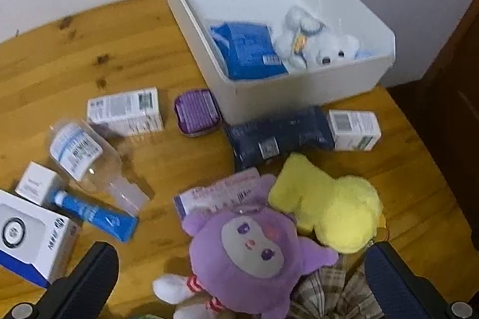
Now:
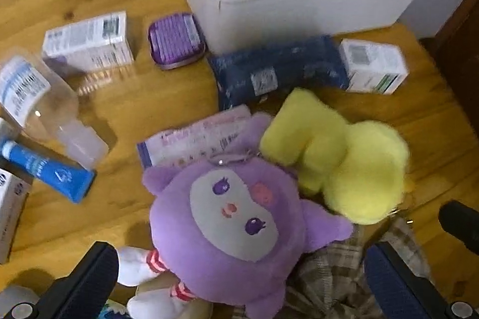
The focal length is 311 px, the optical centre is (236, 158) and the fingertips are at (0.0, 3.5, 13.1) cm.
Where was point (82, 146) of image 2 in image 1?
[129, 199]
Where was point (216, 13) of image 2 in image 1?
[231, 96]
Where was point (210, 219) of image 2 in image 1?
[237, 251]
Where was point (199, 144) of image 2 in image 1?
[222, 197]
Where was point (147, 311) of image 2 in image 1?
out of view
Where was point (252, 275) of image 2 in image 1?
[266, 289]
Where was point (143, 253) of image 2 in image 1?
[182, 278]
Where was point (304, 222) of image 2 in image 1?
[302, 253]
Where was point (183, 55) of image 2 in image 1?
[205, 126]
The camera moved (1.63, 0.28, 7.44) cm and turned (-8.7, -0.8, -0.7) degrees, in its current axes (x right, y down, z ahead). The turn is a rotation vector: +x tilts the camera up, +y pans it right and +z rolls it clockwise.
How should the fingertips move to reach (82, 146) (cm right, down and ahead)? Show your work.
In image 1: (129, 199)
Lens distortion: too large to triangulate
Depth by eye ~ 20.6 cm
Right of the camera ~ -11.2 cm
Down from the camera ~ -0.8 cm
Offset = (right, down, depth) - fingertips = (-11.2, -0.8, 20.6) - (0.0, 3.5, 13.1) = (-11.2, -4.3, 7.5) cm
Between the fingers? no
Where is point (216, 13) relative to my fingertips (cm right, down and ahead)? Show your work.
In image 1: (231, 96)
Lens distortion: too large to triangulate
Depth by eye ~ 21.2 cm
Right of the camera ~ -1.5 cm
Down from the camera ~ -10.7 cm
Offset = (right, down, depth) - fingertips = (-1.5, -10.7, 21.2) - (0.0, 3.5, 13.1) = (-1.5, -14.2, 8.1) cm
Between the fingers? no
